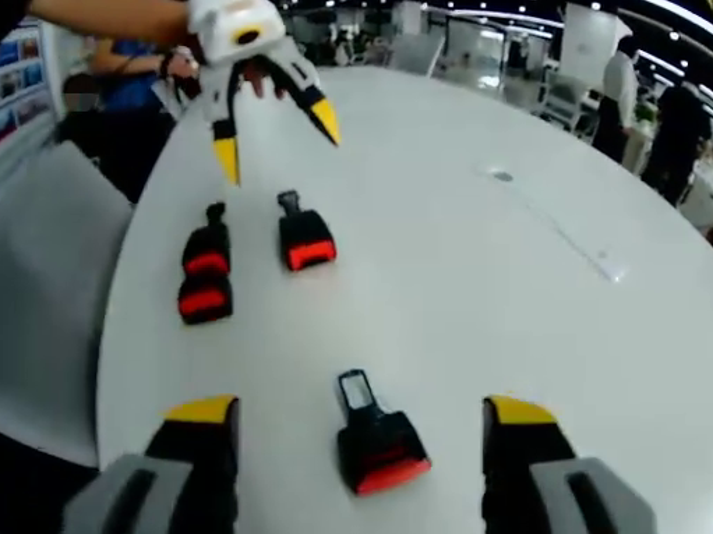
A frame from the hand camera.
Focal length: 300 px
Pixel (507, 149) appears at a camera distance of 0.537 meters.
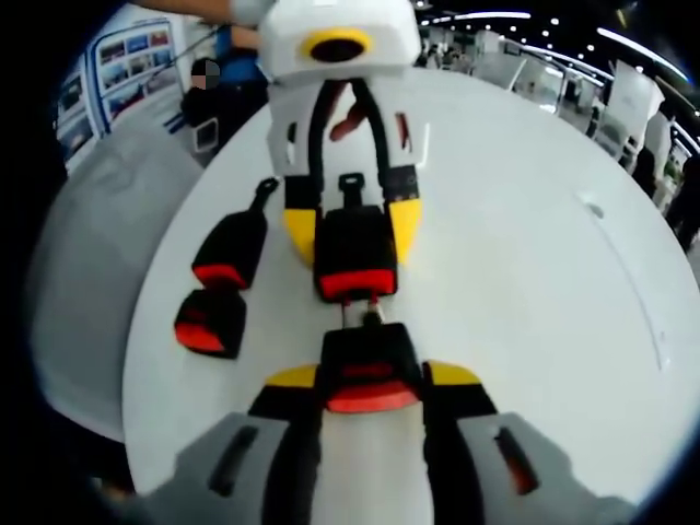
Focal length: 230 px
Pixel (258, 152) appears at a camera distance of 0.322 meters.
